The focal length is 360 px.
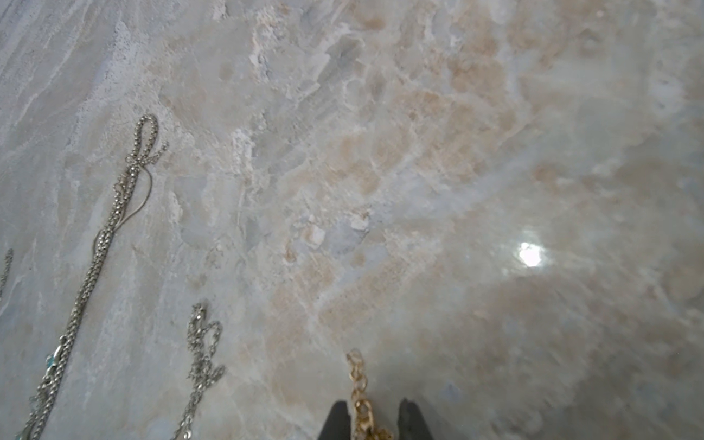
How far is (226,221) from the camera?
0.148 m

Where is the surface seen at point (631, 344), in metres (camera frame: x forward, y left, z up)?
(0.079, -0.064, -0.027)

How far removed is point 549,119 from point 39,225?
0.258 meters

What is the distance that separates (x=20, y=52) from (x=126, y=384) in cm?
25.3

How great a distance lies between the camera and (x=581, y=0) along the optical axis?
0.317 feet

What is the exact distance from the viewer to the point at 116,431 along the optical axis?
0.156 meters

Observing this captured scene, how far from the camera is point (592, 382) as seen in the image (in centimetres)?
8.1

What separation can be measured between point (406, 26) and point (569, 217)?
0.080 m

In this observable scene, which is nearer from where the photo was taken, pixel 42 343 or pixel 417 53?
pixel 417 53

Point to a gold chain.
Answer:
[353,375]

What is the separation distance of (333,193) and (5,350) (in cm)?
20.7

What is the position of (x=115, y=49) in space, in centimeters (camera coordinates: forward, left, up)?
(21.4, 13.1, 8.9)

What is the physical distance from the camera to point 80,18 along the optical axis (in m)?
0.241

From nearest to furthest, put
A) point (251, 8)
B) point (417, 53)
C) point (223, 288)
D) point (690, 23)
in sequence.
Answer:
point (690, 23), point (417, 53), point (223, 288), point (251, 8)

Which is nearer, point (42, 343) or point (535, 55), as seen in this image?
point (535, 55)

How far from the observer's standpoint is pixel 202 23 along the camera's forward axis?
18.0 centimetres

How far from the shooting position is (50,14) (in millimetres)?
265

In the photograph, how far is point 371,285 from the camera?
0.370 ft
